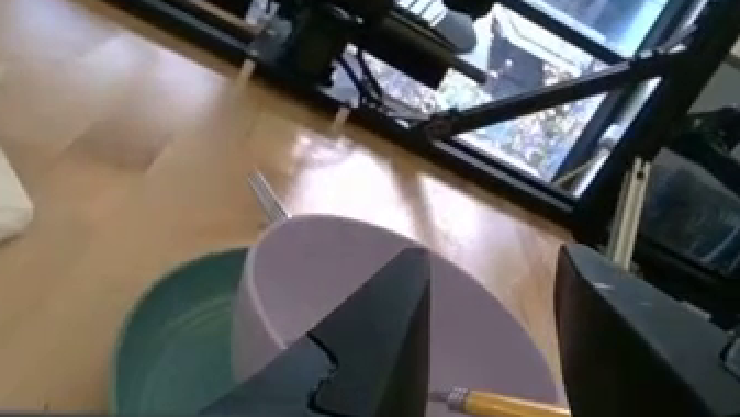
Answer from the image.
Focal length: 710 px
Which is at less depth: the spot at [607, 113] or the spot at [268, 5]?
the spot at [607, 113]

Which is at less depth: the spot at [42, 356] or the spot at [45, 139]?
the spot at [42, 356]

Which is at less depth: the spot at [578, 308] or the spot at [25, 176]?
the spot at [578, 308]

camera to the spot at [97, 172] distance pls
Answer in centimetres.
44.4 cm

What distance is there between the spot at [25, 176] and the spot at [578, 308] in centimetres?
38.4 cm

